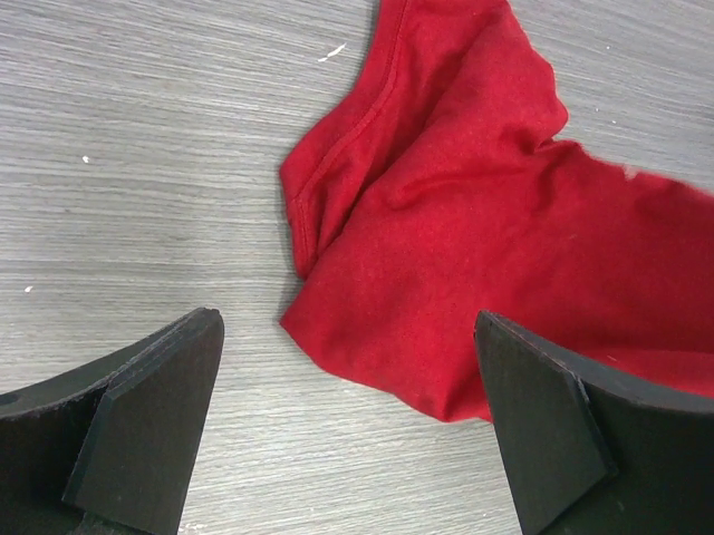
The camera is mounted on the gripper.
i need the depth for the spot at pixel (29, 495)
2.5 inches.
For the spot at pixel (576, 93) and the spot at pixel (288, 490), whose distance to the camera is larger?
The spot at pixel (576, 93).
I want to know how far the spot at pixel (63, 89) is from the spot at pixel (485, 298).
10.9 inches.
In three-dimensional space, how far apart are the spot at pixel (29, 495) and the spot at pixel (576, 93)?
16.3 inches.
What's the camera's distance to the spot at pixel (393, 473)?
11.5 inches.
